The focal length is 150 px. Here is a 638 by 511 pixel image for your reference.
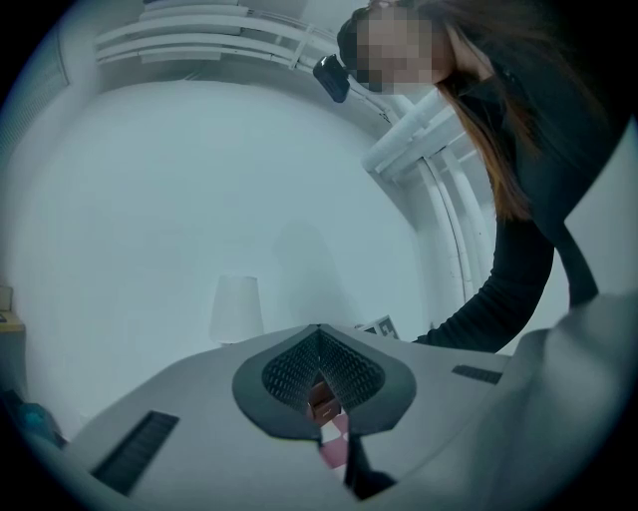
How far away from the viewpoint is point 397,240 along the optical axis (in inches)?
38.92

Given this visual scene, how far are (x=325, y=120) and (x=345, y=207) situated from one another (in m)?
0.883

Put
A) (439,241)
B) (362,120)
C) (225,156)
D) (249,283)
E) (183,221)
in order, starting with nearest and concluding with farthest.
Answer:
1. (249,283)
2. (183,221)
3. (225,156)
4. (439,241)
5. (362,120)

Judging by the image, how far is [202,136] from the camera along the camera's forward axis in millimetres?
545

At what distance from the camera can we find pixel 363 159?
3.378ft

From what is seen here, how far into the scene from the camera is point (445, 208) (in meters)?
0.755

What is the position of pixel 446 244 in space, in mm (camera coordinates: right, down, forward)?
(765, -63, 743)

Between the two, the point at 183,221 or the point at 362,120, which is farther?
the point at 362,120

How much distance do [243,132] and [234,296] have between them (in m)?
0.876

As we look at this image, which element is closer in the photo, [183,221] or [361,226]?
[183,221]

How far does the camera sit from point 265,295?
21.37 inches

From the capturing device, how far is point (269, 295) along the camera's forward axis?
54.9 centimetres

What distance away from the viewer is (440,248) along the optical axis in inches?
37.59

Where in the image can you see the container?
(322, 399)

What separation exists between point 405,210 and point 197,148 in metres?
1.478

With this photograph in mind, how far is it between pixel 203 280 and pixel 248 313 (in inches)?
9.63

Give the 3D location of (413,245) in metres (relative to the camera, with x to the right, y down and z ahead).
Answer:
(0.750, -0.076, 1.077)

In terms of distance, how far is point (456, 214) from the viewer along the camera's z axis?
0.710 m
